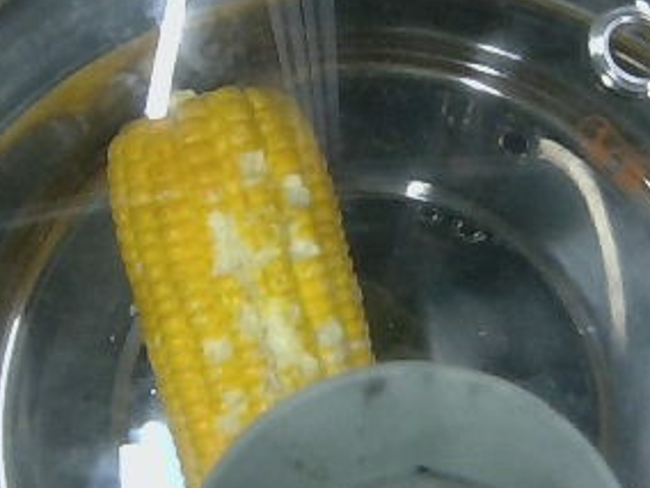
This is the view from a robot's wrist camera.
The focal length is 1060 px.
Guess how far point column 69, row 154 is from the lens. (in millimetres) A rough figure will do.
From the viewpoint of this photo, point column 69, row 154 is 222 mm away.

How far does the camera sit from point column 51, row 303, in millimetres? A rough figure will do.
The estimated depth of point column 51, row 303 from the camera is 250 mm.

How far does point column 241, row 140 lie from the point of view of this shot, in millimetres? A rough figure will do.
By my estimate, point column 241, row 140 is 227 mm from the camera.

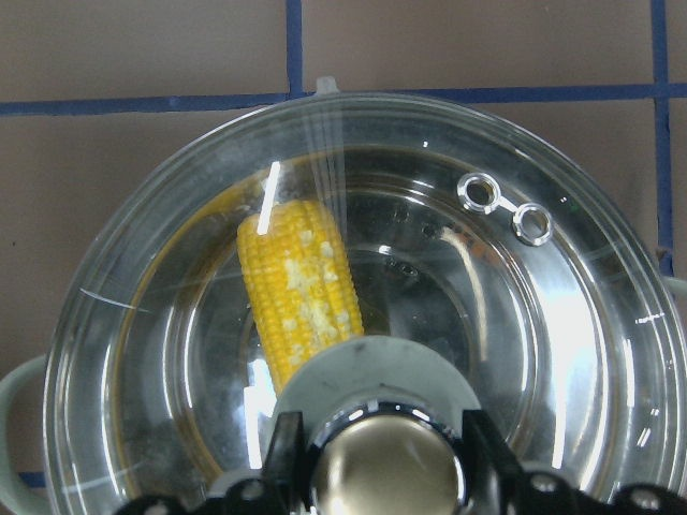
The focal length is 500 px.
Guess how far point column 368, row 411 is from the lens. (in millimetres) A rough figure will do.
From the viewpoint of this photo, point column 368, row 411 is 133 mm away.

How far does the camera sit from the lid at column 557, row 322, in millimetres? A rough figure will do.
The estimated depth of the lid at column 557, row 322 from the camera is 240 mm.

How far does point column 590, row 138 lie from the point of view of this shot, in millimetres? A rough figure will do.
By my estimate, point column 590, row 138 is 326 mm from the camera.

